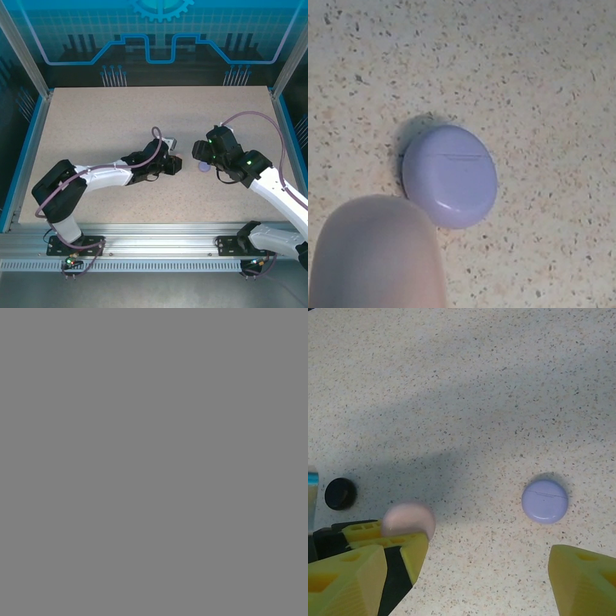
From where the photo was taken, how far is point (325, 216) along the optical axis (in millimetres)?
189

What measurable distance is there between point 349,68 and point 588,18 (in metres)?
0.219

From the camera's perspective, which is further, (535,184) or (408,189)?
(535,184)

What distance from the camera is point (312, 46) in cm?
21.0

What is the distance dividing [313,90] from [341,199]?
5.0cm

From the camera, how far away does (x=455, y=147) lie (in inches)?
8.64

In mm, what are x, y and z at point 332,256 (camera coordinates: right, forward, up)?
(-18, 63, -14)

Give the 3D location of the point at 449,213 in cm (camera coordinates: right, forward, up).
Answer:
(-0.6, 21.0, -2.7)

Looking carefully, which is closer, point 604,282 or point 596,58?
point 604,282

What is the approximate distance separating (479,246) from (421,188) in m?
0.051

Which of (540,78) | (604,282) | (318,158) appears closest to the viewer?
(318,158)

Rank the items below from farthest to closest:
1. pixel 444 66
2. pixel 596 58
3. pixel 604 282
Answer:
pixel 596 58
pixel 604 282
pixel 444 66

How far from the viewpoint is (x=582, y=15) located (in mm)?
371

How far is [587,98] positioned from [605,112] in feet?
0.062

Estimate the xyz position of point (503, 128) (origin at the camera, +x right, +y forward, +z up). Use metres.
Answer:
(0.023, 0.277, 0.014)

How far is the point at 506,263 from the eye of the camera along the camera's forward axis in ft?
0.806

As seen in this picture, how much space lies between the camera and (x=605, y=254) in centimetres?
30.1

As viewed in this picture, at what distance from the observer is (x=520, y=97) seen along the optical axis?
11.60 inches

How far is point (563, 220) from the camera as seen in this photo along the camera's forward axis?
0.935 ft

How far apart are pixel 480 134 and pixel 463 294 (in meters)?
0.087

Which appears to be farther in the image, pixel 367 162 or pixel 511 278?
pixel 511 278

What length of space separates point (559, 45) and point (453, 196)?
0.170 meters

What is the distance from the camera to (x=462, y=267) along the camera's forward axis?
0.744ft
